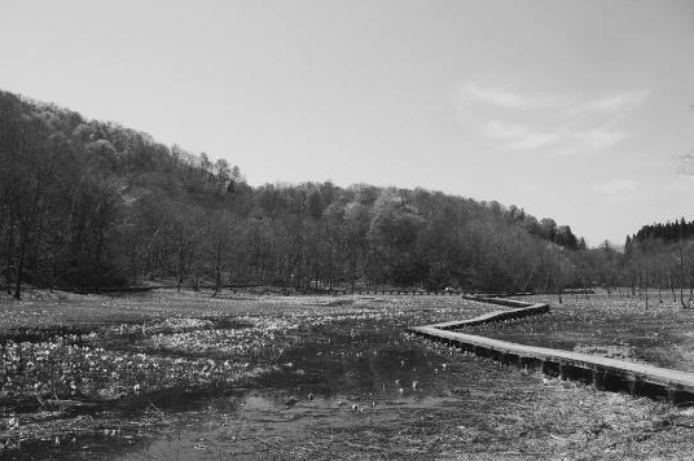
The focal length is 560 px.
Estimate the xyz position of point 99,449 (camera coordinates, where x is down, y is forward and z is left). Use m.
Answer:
(4.48, 11.31, 5.06)

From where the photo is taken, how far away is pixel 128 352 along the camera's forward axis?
77.9 feet

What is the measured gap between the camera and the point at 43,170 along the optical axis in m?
76.7

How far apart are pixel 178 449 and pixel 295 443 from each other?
2.51m

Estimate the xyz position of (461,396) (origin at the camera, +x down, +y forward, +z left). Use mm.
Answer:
(5407, 18088, -3720)

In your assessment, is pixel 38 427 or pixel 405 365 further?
pixel 405 365

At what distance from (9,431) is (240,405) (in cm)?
559

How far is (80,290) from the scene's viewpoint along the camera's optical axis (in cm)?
6910

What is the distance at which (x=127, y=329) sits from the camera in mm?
33155

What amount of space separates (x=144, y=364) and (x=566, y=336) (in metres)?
29.3

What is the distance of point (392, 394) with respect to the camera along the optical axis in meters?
18.1

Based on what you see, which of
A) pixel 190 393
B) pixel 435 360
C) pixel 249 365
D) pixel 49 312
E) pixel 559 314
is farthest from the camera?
pixel 559 314

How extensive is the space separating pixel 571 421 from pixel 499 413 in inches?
74.6

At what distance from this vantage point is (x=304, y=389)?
60.1 ft

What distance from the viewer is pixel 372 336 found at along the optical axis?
35878mm

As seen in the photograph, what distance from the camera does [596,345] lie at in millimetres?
32845

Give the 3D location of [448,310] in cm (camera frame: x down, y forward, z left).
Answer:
(969, 6772, -1234)

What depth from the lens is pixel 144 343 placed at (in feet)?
88.8

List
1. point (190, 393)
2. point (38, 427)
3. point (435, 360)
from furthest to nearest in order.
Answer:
point (435, 360) > point (190, 393) > point (38, 427)

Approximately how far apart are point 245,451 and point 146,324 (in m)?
27.9

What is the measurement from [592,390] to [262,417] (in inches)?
496

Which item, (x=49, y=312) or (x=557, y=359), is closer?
(x=557, y=359)

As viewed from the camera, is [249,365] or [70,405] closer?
[70,405]
